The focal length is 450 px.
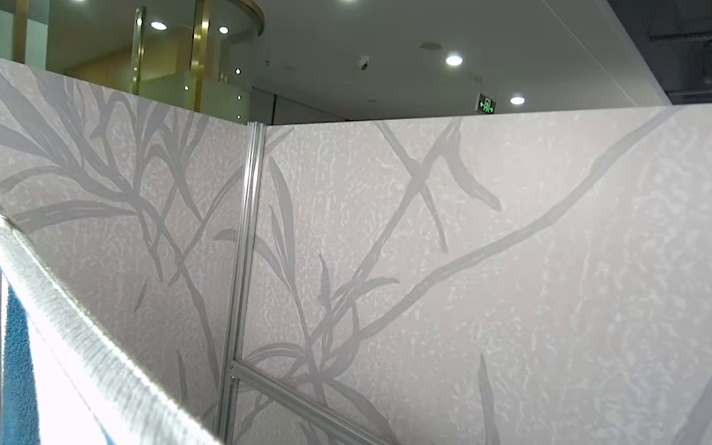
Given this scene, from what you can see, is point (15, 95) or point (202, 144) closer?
point (15, 95)

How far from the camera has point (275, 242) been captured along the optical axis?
3.358 feet

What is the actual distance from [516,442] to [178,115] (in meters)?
0.82

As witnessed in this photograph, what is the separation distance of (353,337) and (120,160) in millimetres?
562

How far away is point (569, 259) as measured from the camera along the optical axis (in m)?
0.69

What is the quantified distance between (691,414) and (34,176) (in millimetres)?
984

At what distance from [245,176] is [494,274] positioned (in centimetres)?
59.5

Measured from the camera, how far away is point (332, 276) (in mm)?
925

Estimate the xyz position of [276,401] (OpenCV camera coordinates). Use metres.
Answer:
(-0.184, 0.384, 0.992)

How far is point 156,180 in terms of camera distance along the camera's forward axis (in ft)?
2.87

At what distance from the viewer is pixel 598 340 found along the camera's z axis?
0.67 metres

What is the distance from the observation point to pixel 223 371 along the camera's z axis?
1.06m

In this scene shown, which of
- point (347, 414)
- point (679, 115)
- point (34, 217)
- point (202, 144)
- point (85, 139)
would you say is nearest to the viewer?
point (679, 115)

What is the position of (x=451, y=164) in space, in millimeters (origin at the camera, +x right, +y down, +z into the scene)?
(146, -87, 798)

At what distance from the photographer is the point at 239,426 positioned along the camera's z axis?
106.1 centimetres

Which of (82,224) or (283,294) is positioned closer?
(82,224)

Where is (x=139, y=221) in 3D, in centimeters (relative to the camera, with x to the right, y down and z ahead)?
(-44.4, -0.2, 85.2)

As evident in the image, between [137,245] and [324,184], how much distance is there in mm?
406

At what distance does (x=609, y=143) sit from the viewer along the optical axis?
2.221 ft

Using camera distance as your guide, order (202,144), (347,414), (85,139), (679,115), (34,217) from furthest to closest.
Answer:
(202,144), (347,414), (85,139), (34,217), (679,115)

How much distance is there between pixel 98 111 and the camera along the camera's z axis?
769 mm

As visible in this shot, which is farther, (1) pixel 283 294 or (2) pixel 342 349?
(1) pixel 283 294

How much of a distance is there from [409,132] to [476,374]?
1.294 feet
